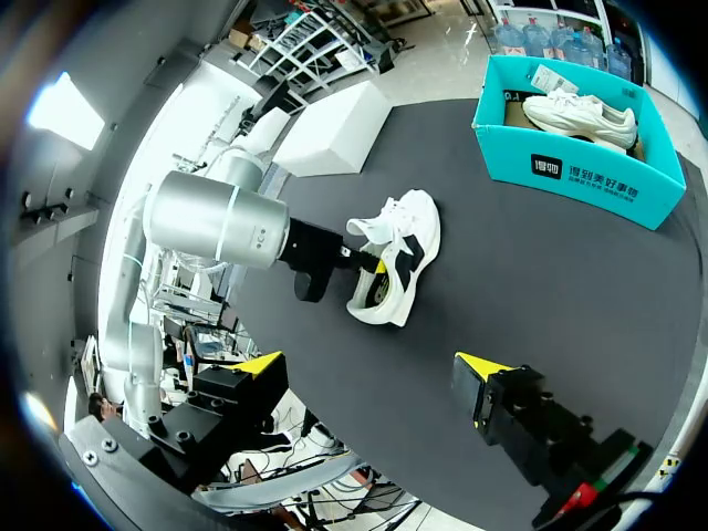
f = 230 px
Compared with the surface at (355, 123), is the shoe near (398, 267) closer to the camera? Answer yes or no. Yes
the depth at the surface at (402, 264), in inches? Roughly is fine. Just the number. 16
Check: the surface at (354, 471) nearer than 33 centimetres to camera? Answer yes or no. No
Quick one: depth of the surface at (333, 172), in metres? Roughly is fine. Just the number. 0.72
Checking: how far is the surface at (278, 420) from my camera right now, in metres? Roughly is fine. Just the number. 1.74
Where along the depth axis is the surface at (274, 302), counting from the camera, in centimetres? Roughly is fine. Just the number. 75
